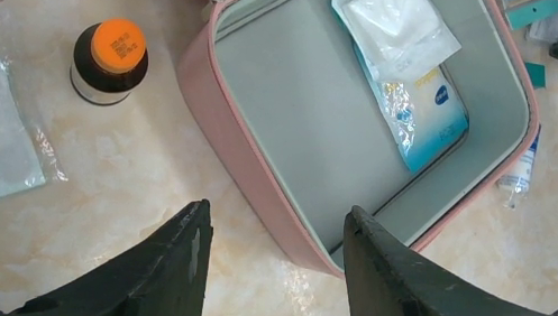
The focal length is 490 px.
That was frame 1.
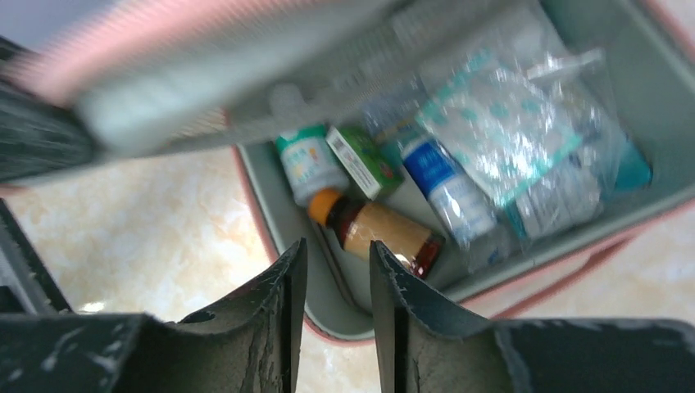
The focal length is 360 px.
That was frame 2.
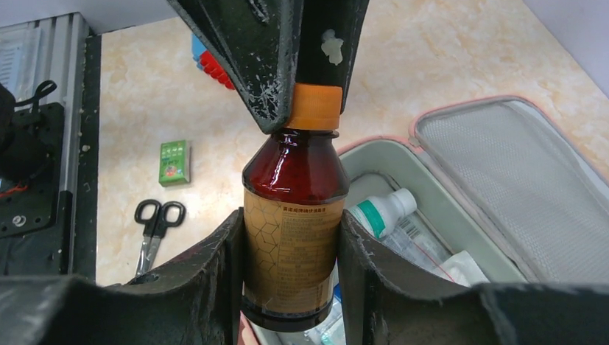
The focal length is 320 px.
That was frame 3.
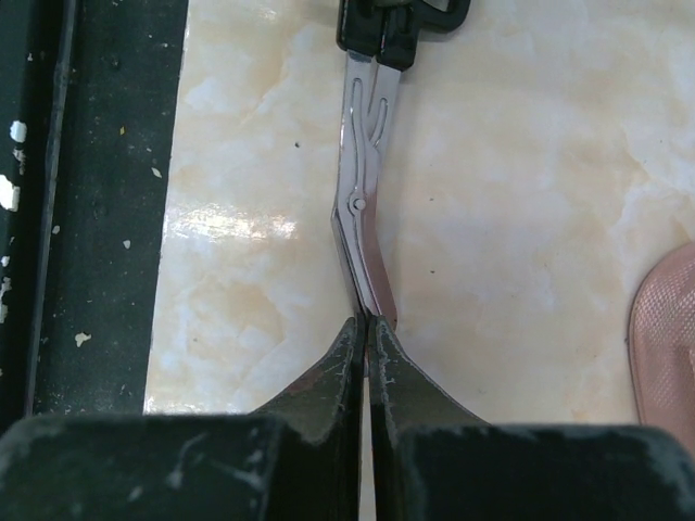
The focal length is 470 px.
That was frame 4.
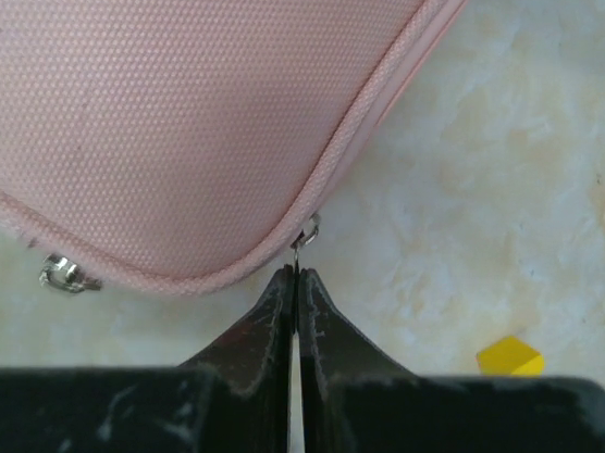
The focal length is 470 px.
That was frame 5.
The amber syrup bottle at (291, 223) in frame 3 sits 11 cm from the camera.
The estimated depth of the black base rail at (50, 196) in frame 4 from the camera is 16 cm.
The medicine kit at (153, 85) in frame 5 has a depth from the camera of 10 cm.
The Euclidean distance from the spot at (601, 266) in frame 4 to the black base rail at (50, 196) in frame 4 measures 19 cm.
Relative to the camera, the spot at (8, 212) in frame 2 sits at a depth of 44 cm.
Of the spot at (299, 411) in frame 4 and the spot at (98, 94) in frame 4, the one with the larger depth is the spot at (98, 94) in frame 4.
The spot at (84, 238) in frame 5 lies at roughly 11 cm from the camera.
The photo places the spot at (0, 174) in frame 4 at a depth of 15 cm.
